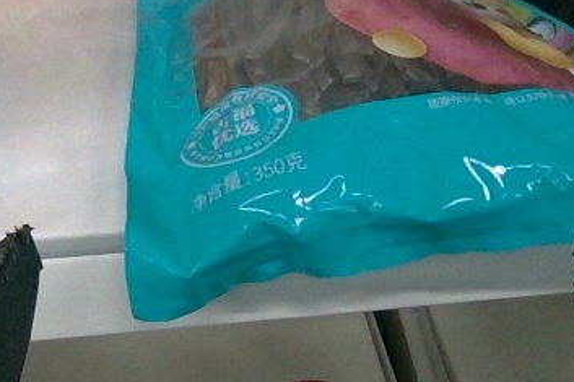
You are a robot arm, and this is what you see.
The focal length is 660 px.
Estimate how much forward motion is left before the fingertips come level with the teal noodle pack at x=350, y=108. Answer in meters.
0.12 meters
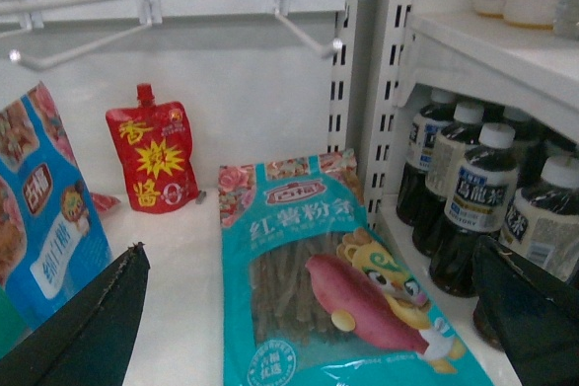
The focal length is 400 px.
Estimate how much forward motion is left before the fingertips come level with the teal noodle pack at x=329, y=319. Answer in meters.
0.15 meters
